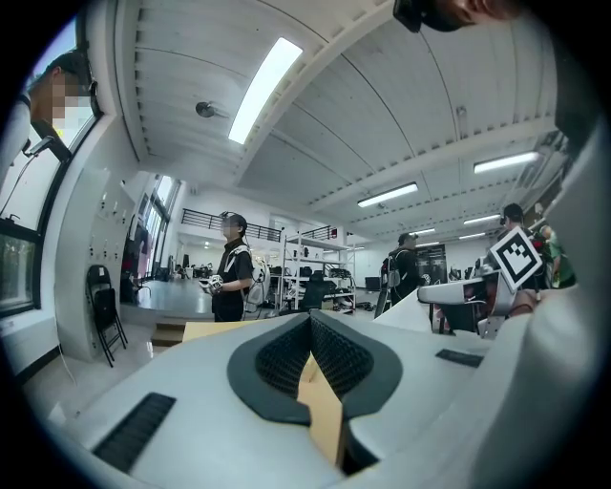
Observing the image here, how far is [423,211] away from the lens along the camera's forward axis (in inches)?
135.85

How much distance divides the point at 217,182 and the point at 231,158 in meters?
0.573

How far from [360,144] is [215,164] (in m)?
2.379

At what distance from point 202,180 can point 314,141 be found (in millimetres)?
2013

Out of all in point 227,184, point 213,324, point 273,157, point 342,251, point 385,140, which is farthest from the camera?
point 342,251

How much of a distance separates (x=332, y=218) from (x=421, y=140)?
295.7 centimetres

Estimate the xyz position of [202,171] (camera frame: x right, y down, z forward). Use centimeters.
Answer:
(-188.3, -129.6, 207.8)

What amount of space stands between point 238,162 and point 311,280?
240.6cm

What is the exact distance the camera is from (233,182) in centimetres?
237.7

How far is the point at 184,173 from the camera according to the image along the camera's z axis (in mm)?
1912

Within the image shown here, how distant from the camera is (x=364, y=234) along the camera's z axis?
15.788ft

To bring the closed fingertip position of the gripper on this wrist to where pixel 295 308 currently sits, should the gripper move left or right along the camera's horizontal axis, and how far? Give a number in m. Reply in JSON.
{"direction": "left", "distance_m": 0.242}

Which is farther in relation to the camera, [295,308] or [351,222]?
[351,222]

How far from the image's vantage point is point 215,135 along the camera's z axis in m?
1.489

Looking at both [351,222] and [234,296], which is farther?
[351,222]

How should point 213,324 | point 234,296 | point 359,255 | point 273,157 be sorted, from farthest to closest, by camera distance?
1. point 359,255
2. point 273,157
3. point 234,296
4. point 213,324

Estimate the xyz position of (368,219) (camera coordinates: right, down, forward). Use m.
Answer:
(1.869, -0.771, 4.279)

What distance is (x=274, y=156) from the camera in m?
1.998

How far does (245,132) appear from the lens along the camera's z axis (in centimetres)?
121.6

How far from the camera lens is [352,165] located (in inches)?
84.53

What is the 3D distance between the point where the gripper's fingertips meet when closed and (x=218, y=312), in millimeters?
1398

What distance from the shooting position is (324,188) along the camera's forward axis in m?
2.848

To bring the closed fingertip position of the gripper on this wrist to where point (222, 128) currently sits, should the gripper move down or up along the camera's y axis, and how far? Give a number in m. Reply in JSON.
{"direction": "up", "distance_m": 1.552}

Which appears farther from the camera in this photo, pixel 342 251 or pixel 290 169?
pixel 342 251

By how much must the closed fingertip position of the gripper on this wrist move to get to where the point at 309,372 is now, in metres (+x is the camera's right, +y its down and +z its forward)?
(-0.002, 0.416, 0.309)

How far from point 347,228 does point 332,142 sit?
3035 millimetres

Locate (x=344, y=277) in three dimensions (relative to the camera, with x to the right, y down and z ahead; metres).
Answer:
(0.898, 0.844, 3.489)
